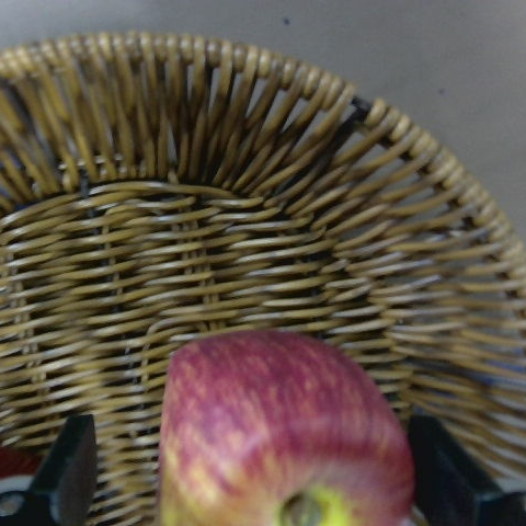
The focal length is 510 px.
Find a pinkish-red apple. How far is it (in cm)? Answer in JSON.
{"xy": [281, 435], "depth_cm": 12.5}
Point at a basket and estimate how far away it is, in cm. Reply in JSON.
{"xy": [77, 205], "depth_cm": 18.4}
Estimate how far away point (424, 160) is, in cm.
14.7
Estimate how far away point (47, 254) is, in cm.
18.9
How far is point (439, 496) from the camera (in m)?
0.116
